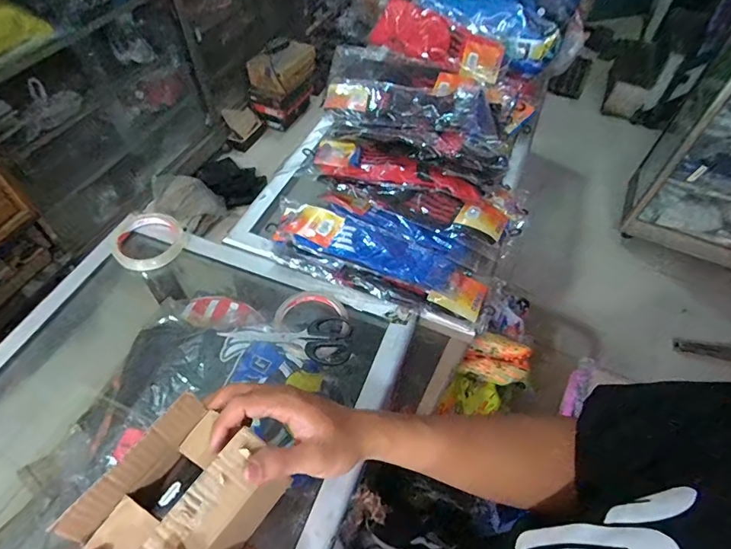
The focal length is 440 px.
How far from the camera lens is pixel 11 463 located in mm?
2080

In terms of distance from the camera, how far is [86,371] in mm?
2254

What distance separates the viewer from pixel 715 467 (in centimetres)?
38.3

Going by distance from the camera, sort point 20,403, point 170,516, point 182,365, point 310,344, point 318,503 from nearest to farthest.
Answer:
1. point 170,516
2. point 318,503
3. point 310,344
4. point 182,365
5. point 20,403

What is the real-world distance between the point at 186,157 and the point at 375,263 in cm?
182.0

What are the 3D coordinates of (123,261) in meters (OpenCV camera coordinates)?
(-0.321, -0.017, 0.578)

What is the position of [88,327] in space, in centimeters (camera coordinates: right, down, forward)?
(-140.1, 26.6, 219.6)

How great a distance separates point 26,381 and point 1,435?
0.271 metres

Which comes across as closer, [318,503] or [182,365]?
[318,503]

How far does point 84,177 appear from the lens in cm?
166.1

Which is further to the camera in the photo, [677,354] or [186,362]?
[677,354]

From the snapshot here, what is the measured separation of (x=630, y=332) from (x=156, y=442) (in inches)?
75.84

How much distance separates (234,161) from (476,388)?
1711 mm

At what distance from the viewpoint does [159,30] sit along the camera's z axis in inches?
69.14

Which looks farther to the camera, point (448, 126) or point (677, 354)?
point (677, 354)

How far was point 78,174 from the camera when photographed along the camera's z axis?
5.380ft

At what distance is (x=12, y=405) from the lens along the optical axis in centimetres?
209.8

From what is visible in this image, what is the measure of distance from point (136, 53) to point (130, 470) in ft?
6.104

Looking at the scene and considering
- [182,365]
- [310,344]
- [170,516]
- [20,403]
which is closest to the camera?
[170,516]

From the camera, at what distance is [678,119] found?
6.067 feet

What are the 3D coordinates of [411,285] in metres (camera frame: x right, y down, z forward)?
(0.058, 0.014, 0.555)

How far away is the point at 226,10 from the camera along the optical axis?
2103 mm

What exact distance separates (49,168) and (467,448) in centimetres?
172.1
